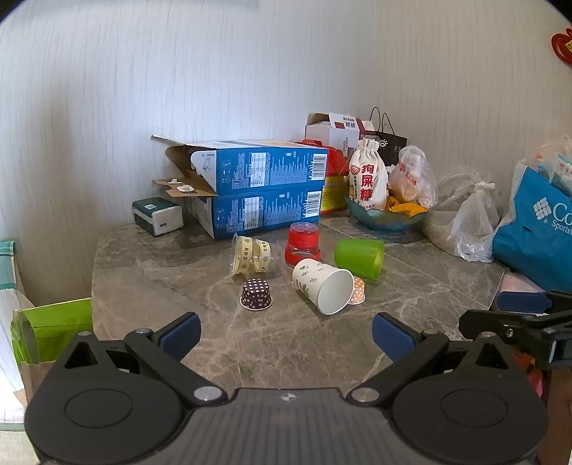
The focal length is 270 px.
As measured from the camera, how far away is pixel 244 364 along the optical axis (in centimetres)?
29.6

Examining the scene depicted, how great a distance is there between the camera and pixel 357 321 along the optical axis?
0.375 m

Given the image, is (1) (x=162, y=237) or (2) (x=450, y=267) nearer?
(2) (x=450, y=267)

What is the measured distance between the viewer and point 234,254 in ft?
1.483

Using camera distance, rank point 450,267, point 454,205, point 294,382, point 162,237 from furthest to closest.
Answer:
point 454,205
point 162,237
point 450,267
point 294,382

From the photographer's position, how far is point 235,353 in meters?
0.311

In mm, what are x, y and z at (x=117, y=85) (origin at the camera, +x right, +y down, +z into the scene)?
(-438, -440, 490)

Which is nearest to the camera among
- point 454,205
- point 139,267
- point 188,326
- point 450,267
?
point 188,326

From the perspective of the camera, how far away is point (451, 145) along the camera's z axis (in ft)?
2.717

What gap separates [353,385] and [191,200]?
23.00 inches

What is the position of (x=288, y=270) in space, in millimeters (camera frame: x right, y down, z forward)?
(7, 31, 497)

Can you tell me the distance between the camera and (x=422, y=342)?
0.083m

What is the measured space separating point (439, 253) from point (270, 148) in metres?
0.484

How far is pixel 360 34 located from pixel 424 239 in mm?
953

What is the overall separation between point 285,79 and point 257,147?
439 mm

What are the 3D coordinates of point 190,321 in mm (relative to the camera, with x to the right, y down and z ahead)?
(-46, 33, 122)

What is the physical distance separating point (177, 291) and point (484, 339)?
1.392 ft

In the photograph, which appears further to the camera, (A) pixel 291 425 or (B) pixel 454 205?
(B) pixel 454 205

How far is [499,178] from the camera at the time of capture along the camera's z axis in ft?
2.302

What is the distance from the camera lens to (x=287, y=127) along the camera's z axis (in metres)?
0.867

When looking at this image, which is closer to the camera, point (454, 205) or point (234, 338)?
point (234, 338)

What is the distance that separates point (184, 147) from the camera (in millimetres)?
672

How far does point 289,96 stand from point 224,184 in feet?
1.671
